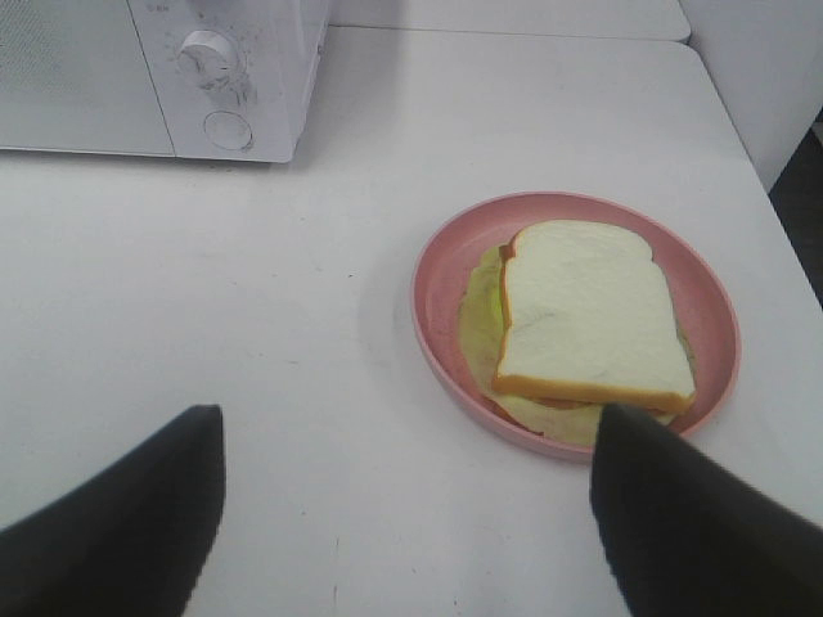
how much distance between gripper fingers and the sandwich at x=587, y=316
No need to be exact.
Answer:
28 cm.
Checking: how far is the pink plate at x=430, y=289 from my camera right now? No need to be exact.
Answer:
44 cm.
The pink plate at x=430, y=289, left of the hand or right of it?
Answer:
Right.
